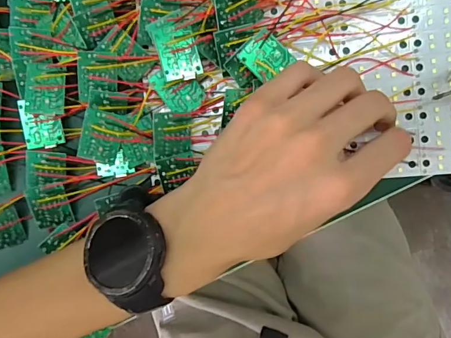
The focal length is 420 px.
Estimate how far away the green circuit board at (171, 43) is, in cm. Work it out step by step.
Edge pixels: (163, 16), (188, 80)
True size ≈ 4.5 cm
Size in pixels = √((188 − 163)² + (80 − 16)²) = 69 px
Depth = focal length × true size / size in pixels = 420 × 4.5 / 69 = 27.4 cm
